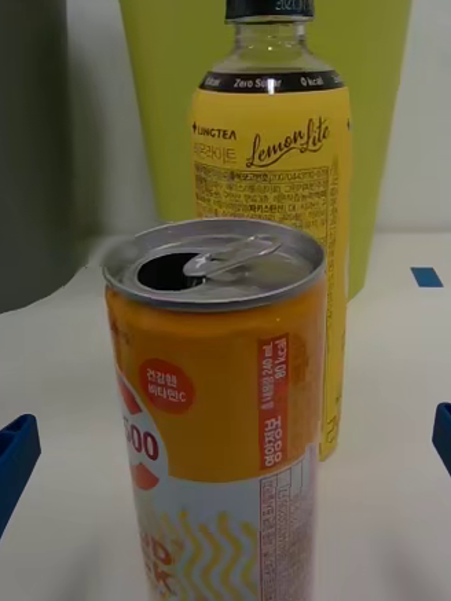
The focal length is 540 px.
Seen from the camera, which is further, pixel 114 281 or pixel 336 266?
pixel 336 266

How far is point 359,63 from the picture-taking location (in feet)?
0.984

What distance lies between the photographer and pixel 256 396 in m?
0.115

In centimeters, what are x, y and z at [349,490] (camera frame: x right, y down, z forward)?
(5.3, 8.1, 23.4)

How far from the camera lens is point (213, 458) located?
121 millimetres

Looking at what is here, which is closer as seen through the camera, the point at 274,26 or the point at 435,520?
the point at 274,26

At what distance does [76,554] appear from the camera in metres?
0.211

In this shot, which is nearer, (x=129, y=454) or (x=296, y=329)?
(x=296, y=329)

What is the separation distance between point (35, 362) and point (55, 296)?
93mm

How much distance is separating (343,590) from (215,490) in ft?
0.331

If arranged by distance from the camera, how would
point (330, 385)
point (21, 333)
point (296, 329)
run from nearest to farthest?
point (296, 329) < point (330, 385) < point (21, 333)

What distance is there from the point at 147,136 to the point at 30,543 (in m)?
0.256

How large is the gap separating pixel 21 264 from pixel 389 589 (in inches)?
12.13

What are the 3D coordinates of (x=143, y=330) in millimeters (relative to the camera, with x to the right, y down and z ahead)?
(-17, 6, 111)

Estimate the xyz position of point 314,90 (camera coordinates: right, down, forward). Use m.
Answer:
(0.029, -0.070, 0.174)

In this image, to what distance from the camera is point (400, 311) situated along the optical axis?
1.229ft

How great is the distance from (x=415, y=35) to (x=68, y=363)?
0.379 meters

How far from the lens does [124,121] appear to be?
0.481 m

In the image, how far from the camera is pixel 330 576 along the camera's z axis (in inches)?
7.84

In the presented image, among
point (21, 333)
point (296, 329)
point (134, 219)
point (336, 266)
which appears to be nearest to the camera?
point (296, 329)

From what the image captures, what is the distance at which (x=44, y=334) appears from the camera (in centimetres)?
36.2

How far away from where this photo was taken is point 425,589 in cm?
19.3

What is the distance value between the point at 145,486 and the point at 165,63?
0.834ft
